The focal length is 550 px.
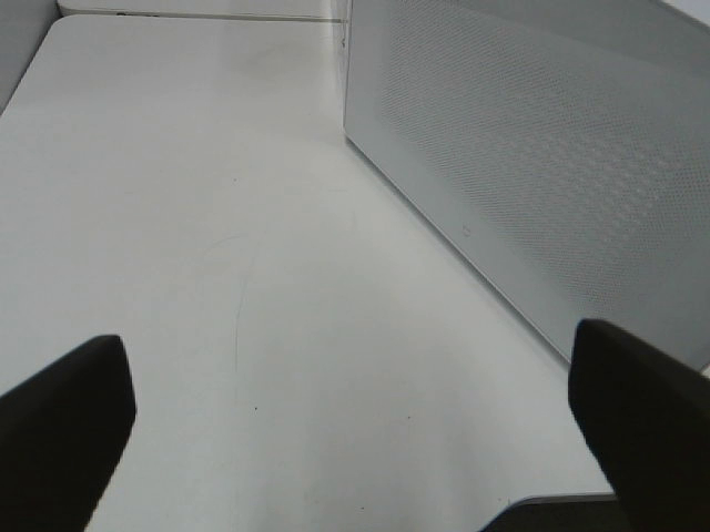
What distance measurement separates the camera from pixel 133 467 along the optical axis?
343 mm

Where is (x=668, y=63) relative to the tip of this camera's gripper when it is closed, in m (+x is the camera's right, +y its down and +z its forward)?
(0.144, -0.113, 0.132)

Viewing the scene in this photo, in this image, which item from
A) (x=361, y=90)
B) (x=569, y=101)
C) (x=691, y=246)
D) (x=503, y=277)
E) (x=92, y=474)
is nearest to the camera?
(x=92, y=474)

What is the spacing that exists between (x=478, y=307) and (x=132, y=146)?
0.364m

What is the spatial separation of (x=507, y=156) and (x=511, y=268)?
0.090 meters

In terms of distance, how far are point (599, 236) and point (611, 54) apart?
0.105m

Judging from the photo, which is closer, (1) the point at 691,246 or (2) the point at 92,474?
(2) the point at 92,474

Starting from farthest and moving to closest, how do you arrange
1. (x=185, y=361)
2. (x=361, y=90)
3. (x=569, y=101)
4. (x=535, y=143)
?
1. (x=361, y=90)
2. (x=185, y=361)
3. (x=535, y=143)
4. (x=569, y=101)

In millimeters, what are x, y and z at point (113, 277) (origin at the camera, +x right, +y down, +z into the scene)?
(-190, 28, 437)

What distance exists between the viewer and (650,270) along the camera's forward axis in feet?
0.996

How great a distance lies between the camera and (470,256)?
45.0 cm

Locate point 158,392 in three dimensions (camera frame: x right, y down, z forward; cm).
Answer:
(-13.3, 10.3, 37.5)

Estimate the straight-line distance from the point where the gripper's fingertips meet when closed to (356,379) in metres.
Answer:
0.274

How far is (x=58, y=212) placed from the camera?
48.1cm

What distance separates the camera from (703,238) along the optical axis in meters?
0.270

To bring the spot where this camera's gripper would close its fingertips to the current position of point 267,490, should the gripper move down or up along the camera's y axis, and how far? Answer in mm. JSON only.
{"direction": "down", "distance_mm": 120}

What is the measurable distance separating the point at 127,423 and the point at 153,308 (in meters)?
0.318

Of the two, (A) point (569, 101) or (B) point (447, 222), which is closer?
(A) point (569, 101)

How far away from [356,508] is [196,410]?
0.122 meters

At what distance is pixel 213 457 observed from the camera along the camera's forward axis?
349mm

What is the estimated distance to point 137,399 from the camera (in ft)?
1.218

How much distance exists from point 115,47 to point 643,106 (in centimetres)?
59.8

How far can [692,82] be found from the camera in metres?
0.246

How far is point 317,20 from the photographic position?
72.2 cm

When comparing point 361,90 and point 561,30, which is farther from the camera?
point 361,90

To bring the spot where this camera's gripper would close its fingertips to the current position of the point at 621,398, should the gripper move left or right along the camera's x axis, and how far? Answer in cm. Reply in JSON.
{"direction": "right", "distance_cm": 5.0}

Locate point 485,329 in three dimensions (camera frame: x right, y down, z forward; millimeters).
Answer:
(101, 67, 419)
